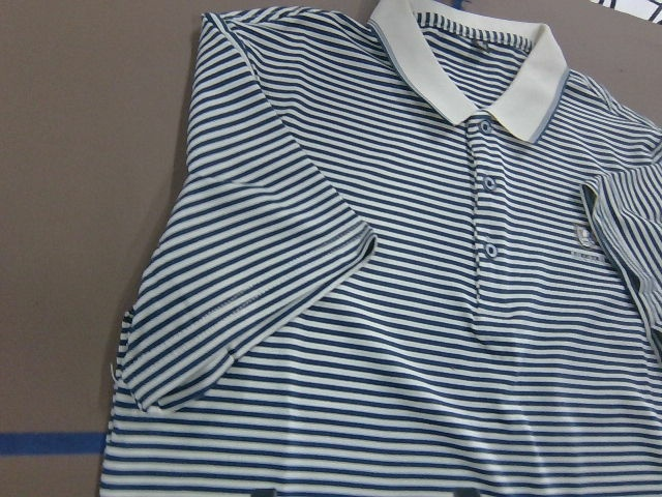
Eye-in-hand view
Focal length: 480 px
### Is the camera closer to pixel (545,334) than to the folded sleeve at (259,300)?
no

